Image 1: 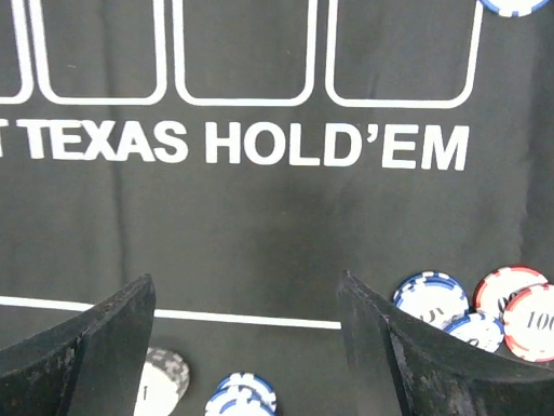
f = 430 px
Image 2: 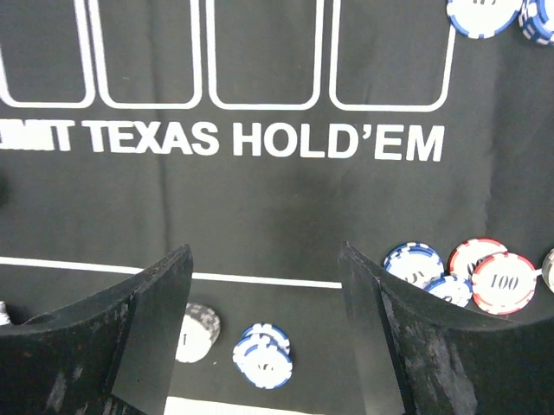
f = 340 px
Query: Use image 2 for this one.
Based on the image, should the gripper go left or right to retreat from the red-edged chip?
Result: left
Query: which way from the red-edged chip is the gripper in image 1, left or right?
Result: left
